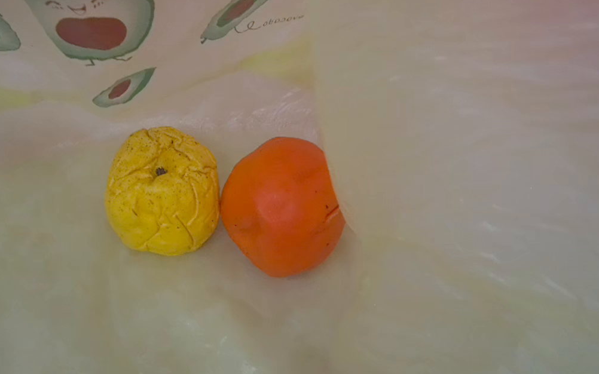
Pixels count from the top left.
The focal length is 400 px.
Could you check which is nearer to the camera, point x=379, y=324 or point x=185, y=213?
=> Point x=185, y=213.
Tell me the distance from the viewpoint to point x=268, y=187. In cm, please.
=> Approx. 22.2 cm.
How far away does point x=4, y=293 sit from the point where this was shot (cm)?
=> Approx. 20.8 cm.
From where this photo was taken, how far away is point x=47, y=274 (cm)?
=> Approx. 22.1 cm.
Please report the distance between the lens and point x=304, y=324. In cm, please.
=> Approx. 23.9 cm.
What's the camera's distance to point x=375, y=368 (cm)?
=> Approx. 23.3 cm.
Between point x=4, y=293 and point x=268, y=187, what's the distance (cm)?
=> Approx. 16.7 cm.
Tell me how far it is between point x=379, y=324 and point x=47, y=274. In cm, please.
=> Approx. 20.3 cm.
